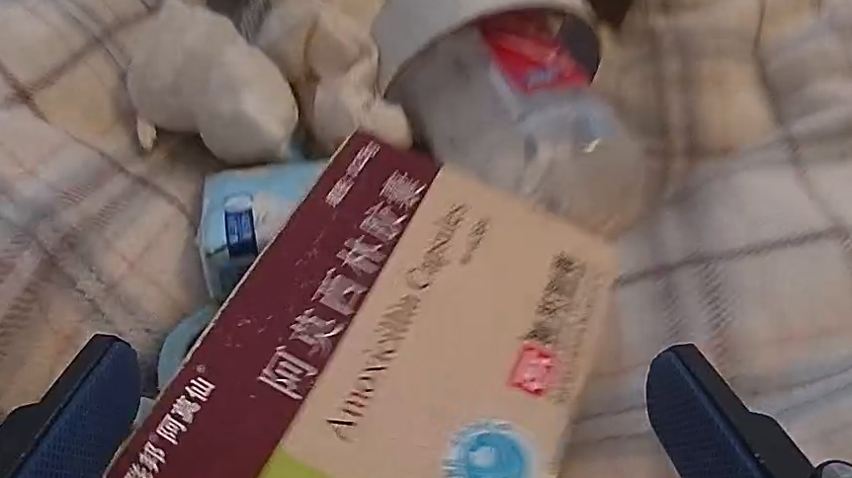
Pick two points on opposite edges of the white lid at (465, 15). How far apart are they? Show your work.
Actual span ≈ 7.6 cm
Endpoints: (373, 24), (588, 4)
Span in the image = √((588 − 373)² + (24 − 4)²) = 216 px
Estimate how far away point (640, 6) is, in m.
0.270
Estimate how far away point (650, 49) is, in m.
0.244
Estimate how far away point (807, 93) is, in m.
0.210
